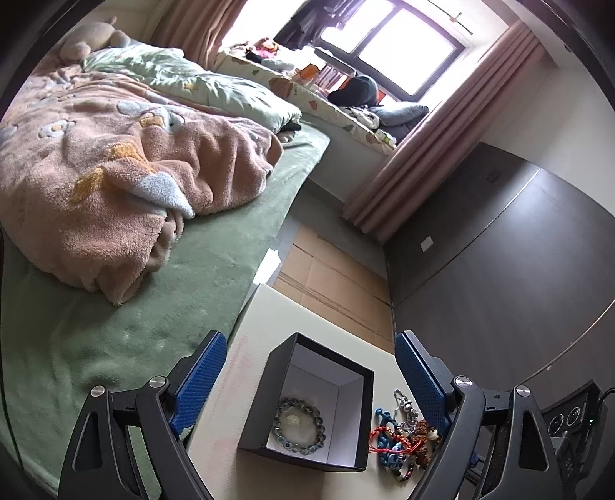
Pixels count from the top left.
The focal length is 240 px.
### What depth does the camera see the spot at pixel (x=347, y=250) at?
146.1 cm

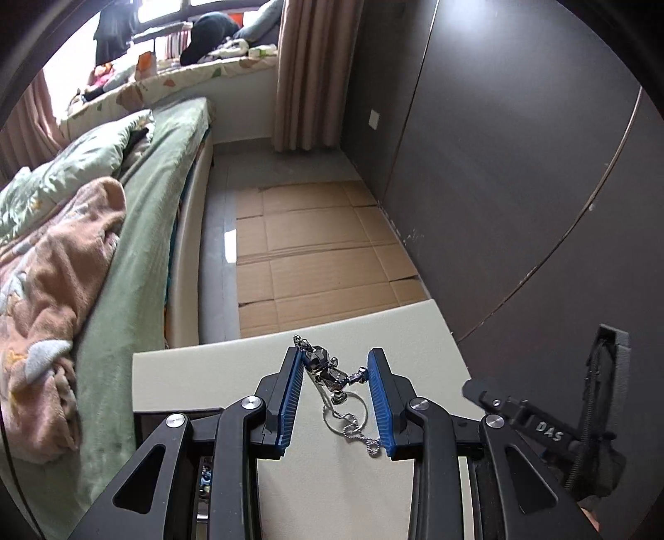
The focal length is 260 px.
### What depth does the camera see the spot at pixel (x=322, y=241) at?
101.2 cm

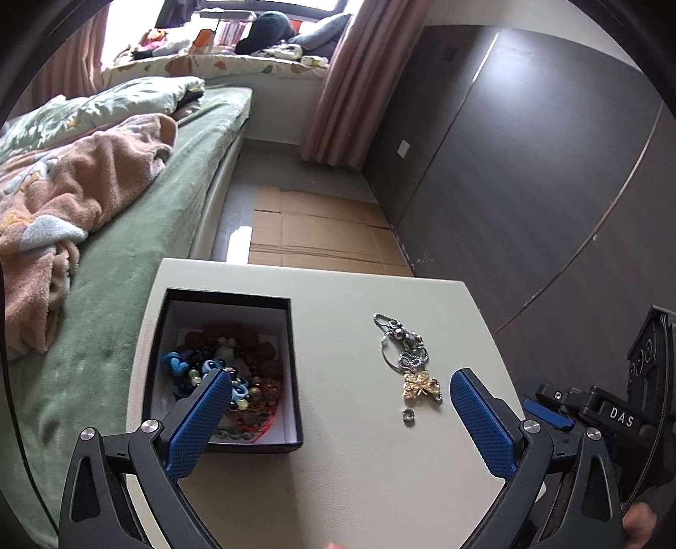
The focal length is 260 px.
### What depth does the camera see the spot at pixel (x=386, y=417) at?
21.5 cm

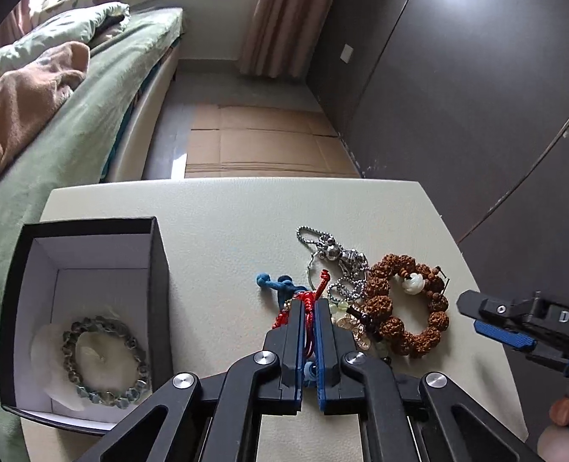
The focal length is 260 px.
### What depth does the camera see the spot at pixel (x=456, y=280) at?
22.5 cm

